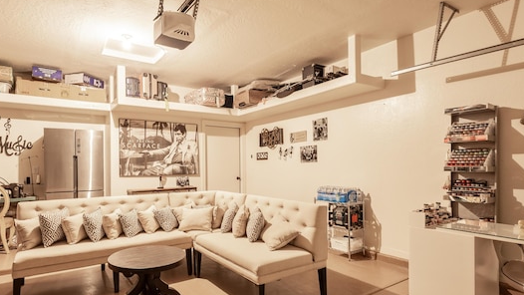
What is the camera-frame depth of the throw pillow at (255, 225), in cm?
299.7
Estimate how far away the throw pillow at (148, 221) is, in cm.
342.7
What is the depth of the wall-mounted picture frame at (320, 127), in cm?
467.2
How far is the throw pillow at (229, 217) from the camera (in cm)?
342.4
